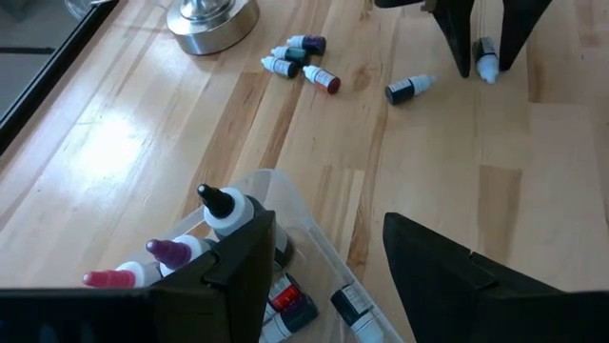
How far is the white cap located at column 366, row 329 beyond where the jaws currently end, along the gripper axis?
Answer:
6.6 cm ahead.
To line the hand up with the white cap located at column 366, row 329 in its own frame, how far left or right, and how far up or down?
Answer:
It's 3.1 cm right and 11.7 cm down in the gripper's frame.
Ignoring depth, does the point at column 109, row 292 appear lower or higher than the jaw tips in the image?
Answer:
In the image, the point at column 109, row 292 appears lower than the jaw tips.
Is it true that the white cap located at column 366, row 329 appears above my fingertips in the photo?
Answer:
No.
